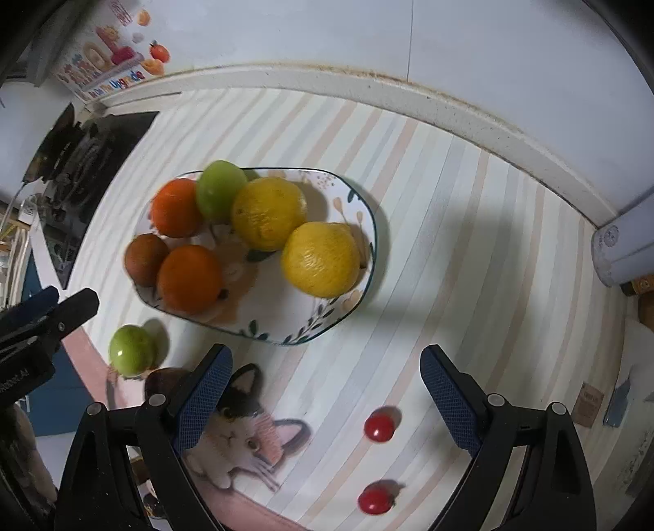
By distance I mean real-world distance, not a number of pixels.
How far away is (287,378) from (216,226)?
170 mm

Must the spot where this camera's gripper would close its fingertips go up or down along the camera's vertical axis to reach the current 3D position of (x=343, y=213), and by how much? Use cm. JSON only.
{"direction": "up", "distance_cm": 9.4}

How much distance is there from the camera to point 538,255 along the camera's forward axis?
0.200m

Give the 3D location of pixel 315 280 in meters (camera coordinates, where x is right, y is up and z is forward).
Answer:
(-0.006, -0.002, 0.170)

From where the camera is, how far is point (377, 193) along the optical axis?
0.782 feet

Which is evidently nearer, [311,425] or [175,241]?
[311,425]

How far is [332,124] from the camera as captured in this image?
0.266 metres

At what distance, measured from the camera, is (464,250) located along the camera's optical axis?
0.215m

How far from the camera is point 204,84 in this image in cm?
32.0

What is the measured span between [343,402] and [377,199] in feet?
0.630

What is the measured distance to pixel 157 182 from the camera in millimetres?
293

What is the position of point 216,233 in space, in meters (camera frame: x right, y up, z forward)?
(-0.115, 0.047, 0.247)

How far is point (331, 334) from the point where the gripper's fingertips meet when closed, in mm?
88

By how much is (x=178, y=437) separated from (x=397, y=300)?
193 millimetres

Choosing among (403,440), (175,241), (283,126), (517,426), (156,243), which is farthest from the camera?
(283,126)

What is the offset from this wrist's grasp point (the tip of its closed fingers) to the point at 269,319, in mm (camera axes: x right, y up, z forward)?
(-49, 1, 83)

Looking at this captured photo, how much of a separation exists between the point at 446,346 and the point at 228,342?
0.202 m

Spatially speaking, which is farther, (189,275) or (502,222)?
(502,222)

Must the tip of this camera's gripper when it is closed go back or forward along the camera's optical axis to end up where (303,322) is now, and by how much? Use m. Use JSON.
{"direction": "forward", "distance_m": 0.076}

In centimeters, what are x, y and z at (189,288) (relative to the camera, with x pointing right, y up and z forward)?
(-11.2, -0.9, 18.8)

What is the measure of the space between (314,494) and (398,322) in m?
0.194

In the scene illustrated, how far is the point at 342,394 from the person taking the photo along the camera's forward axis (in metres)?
0.204

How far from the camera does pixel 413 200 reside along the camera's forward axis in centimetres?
23.2

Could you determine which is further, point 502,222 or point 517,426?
point 502,222

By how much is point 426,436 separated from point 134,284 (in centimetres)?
33.8

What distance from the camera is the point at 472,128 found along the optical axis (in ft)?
0.719

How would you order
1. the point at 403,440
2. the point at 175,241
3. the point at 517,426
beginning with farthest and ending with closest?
the point at 175,241, the point at 403,440, the point at 517,426
